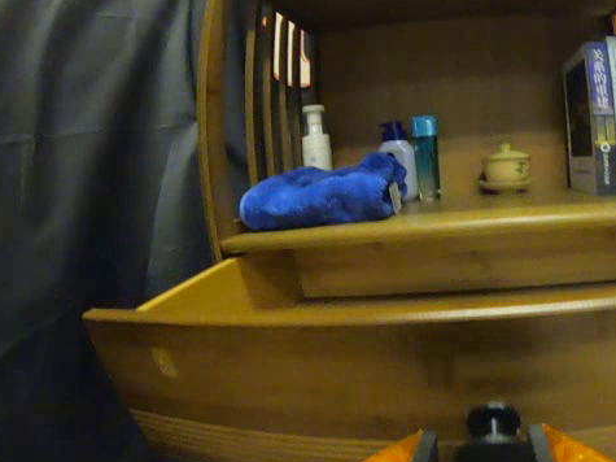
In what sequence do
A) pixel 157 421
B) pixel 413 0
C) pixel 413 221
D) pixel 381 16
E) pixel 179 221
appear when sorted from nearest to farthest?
pixel 157 421, pixel 413 221, pixel 413 0, pixel 381 16, pixel 179 221

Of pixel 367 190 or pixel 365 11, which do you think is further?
pixel 365 11

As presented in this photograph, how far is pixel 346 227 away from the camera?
17.25 inches

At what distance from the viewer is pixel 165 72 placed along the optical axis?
4.023ft

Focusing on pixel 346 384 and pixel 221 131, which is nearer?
pixel 346 384

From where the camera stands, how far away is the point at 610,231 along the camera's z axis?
0.42 m

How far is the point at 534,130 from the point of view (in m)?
0.65

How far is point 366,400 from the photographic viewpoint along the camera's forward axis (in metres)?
0.17

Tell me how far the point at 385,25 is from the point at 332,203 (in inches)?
19.19

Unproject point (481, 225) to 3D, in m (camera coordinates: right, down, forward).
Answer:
(0.156, -0.007, 0.361)

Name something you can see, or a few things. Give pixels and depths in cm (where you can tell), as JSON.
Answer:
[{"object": "dark round knob", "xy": [493, 419]}, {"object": "countertop", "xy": [483, 219], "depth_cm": 36.5}, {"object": "blue towel", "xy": [322, 196], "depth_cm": 45.8}, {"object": "white pump bottle", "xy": [315, 138], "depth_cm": 67.8}, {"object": "little lidded jar", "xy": [507, 166], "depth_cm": 58.8}]

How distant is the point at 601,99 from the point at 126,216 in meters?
1.16

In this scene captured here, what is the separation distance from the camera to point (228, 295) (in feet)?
1.43

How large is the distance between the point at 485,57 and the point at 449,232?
0.48 meters

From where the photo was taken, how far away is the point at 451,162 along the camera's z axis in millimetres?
711

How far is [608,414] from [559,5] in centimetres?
73.7

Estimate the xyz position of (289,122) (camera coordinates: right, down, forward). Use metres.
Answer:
(-0.039, -0.193, 0.660)

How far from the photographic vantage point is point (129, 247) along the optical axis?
1.15m
